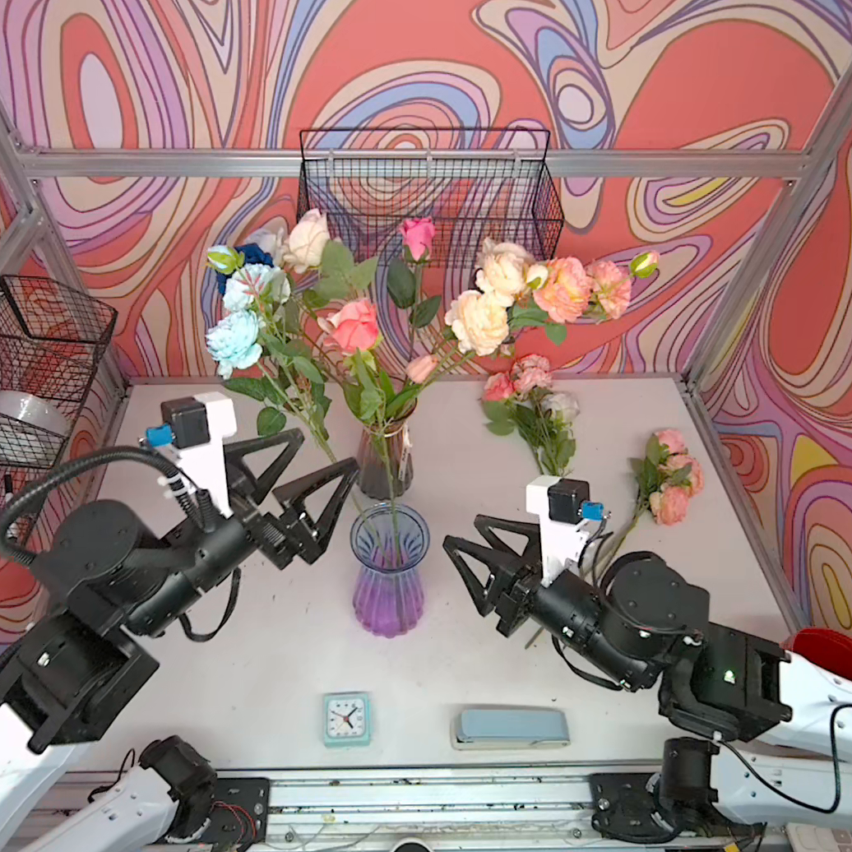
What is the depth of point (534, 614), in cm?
54.7
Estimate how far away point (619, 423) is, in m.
1.16
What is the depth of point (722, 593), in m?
0.45
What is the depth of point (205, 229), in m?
1.03
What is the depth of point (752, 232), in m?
1.05
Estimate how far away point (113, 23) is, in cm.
80.1
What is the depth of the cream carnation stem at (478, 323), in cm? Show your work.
Real span ≈ 8.4 cm
Opposite edges: (448, 305), (507, 341)
Apparent span = sqrt((507 - 448)^2 + (341 - 305)^2) = 69 px
Focal length ≈ 600 px
Depth = focal length * real span / apparent span = 600 * 8.4 / 69 = 73.0 cm
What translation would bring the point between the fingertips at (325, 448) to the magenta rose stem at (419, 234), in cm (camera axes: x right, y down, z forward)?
9.8, -27.4, 25.3
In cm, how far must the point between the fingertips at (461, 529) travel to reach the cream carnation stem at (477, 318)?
25.8
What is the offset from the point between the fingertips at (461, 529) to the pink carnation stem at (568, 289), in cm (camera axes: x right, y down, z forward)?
13.8, -26.6, 9.2
